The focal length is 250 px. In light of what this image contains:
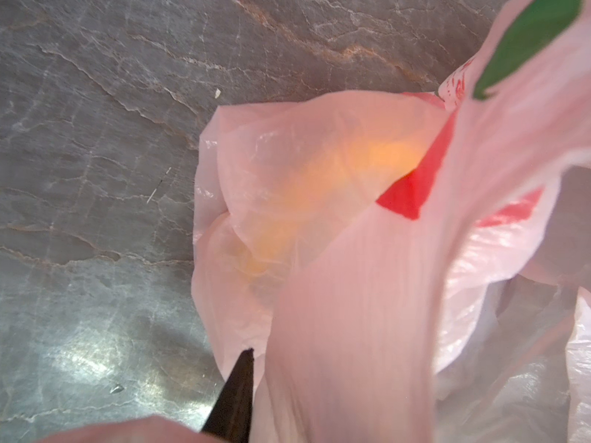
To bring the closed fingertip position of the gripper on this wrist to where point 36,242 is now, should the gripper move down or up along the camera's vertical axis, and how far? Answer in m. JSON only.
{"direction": "up", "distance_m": 0.040}

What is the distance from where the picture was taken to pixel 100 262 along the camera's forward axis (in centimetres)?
13.9

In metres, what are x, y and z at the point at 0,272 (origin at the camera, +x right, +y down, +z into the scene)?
(-0.156, 0.025, 0.124)

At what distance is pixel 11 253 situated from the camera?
0.125m

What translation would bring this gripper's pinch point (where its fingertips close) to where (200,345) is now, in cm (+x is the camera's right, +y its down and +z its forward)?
(-5.5, 2.4, 6.2)

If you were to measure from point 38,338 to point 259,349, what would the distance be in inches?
4.74

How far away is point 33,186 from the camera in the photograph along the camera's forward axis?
5.11 inches

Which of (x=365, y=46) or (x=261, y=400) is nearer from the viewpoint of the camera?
(x=261, y=400)

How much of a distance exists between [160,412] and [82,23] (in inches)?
8.78

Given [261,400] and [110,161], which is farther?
[110,161]

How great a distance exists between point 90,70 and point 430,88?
262 millimetres

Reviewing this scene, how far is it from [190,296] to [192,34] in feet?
0.530

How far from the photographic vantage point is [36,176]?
130mm

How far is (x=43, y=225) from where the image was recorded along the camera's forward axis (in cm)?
13.1

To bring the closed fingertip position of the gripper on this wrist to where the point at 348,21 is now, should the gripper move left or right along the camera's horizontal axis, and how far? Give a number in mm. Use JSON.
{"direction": "right", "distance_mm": 49}

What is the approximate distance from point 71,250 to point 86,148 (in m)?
0.056

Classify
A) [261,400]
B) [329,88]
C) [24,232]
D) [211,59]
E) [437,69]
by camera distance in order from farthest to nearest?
[437,69]
[329,88]
[211,59]
[24,232]
[261,400]

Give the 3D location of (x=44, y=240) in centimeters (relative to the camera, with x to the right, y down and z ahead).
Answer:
(-13.9, 1.0, 13.1)

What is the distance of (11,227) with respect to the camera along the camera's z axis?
0.413ft

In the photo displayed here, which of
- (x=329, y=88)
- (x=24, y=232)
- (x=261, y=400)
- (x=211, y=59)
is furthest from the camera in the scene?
(x=329, y=88)

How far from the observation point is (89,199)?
13.9 cm

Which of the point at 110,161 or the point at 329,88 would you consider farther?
the point at 329,88

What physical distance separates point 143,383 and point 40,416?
50 mm

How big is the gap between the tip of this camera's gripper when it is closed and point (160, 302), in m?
0.095

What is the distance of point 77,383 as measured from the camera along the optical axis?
13.4 cm

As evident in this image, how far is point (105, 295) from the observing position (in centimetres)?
14.0

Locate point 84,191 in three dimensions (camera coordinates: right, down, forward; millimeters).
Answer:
(-123, -16, 138)
